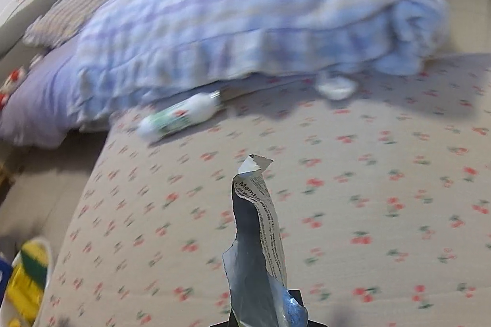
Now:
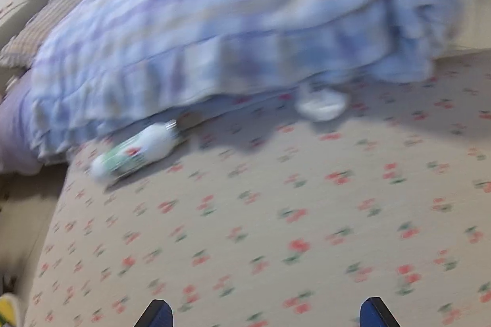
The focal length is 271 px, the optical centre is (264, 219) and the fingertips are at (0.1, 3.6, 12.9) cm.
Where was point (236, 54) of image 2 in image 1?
[274, 43]
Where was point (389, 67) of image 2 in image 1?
[388, 63]
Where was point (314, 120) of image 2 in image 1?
[329, 98]
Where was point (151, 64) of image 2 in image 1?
[203, 46]
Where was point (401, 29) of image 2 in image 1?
[398, 34]
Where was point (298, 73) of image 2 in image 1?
[320, 62]
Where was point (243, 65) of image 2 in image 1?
[279, 52]
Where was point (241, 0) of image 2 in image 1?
[281, 3]
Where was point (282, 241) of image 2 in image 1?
[301, 179]
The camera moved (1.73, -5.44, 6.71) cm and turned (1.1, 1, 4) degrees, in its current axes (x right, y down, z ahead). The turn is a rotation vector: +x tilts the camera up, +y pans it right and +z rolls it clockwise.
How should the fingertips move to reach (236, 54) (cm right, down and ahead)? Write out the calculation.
Match in image 1: (274, 43)
Lens distortion: too large to triangulate
Depth ≈ 20.6 cm
Right of the camera ≈ -2.5 cm
Down from the camera ≈ -14.6 cm
Offset = (right, down, depth) − fingertips = (-2.5, -14.6, 20.6) − (0.1, 3.6, 12.9) = (-2.6, -18.2, 7.7) cm
Between the fingers? no
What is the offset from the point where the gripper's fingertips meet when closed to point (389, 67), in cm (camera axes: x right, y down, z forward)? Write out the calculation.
Match in image 1: (388, 63)
Lens distortion: too large to triangulate
Depth ≈ 19.7 cm
Right of the camera ≈ 11.2 cm
Down from the camera ≈ -13.6 cm
Offset = (right, down, depth) − fingertips = (11.2, -13.6, 19.7) − (0.1, 3.6, 12.9) = (11.1, -17.2, 6.8) cm
Between the fingers? no
